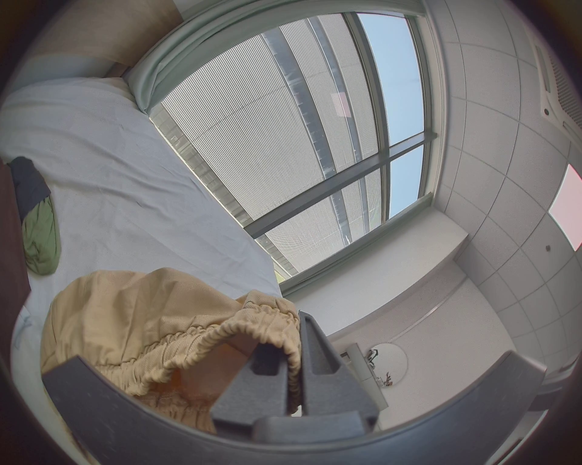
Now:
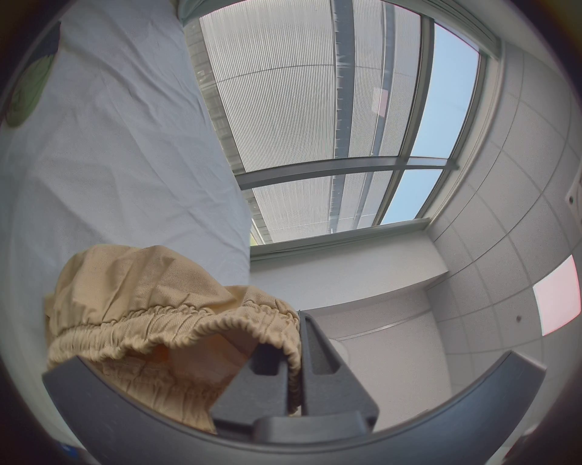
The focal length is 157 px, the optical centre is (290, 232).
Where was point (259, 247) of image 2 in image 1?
[287, 282]
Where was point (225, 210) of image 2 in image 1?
[249, 264]
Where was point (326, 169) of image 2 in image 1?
[322, 192]
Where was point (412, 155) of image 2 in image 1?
[391, 145]
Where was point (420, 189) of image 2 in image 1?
[413, 169]
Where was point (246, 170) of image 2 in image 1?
[254, 219]
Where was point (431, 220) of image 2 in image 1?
[433, 193]
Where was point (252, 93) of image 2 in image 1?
[234, 154]
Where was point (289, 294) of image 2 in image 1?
[329, 314]
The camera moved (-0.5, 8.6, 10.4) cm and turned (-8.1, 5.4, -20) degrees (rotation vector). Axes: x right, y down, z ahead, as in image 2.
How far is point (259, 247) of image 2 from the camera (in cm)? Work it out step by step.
Same point in image 1: (287, 282)
Lens distortion: small
Without the rotation = (287, 282) rotated by (8.1, -5.4, 20) degrees = (260, 253)
Shift in y = 253 - 247 = 6 px, too small to triangulate
Depth by eye ≈ 199.9 cm
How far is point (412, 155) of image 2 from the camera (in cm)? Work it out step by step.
Same point in image 1: (391, 145)
Lens distortion: too large to triangulate
Depth by eye ≈ 135.1 cm
